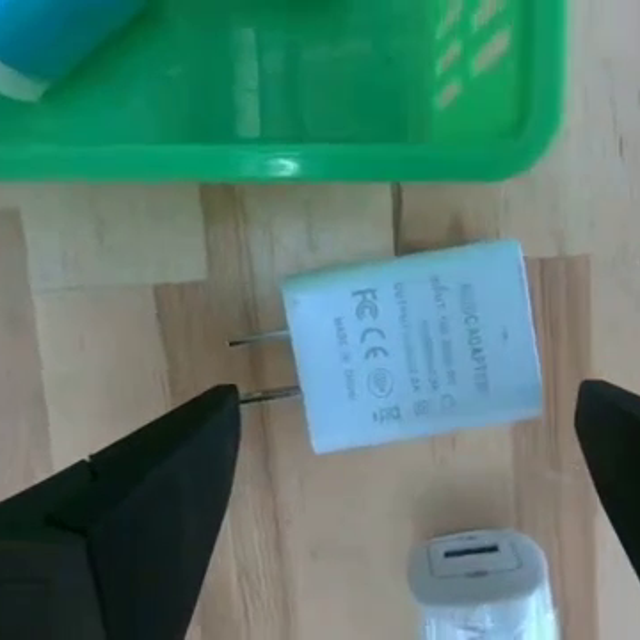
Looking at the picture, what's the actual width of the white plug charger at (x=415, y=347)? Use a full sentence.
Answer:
Edge to edge, the white plug charger at (x=415, y=347) spans 1.8 inches.
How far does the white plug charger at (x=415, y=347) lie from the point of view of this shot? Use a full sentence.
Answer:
Measured from the camera, the white plug charger at (x=415, y=347) is 4.3 inches away.
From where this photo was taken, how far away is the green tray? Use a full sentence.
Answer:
From the viewpoint of this photo, the green tray is 2.9 inches away.
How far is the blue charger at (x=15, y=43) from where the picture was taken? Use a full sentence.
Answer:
The blue charger at (x=15, y=43) has a depth from the camera of 4.2 inches.
